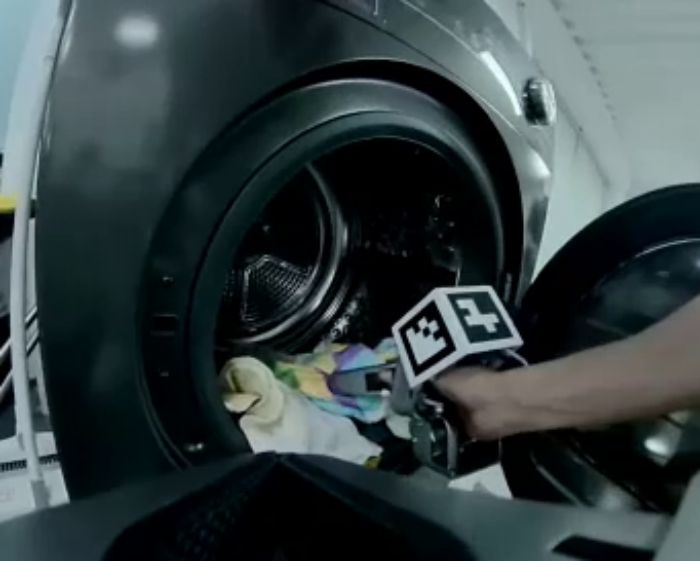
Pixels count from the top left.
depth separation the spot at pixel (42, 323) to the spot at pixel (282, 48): 0.042 metres.
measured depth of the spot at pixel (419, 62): 0.233 metres.
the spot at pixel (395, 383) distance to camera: 0.301 metres.
